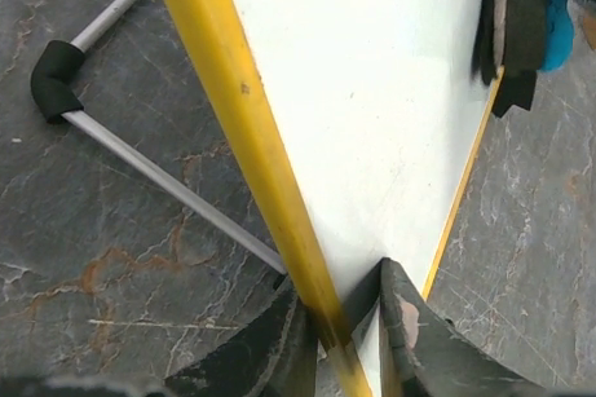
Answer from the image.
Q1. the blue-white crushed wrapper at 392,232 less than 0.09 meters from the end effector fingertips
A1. not found

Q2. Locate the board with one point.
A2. 366,114

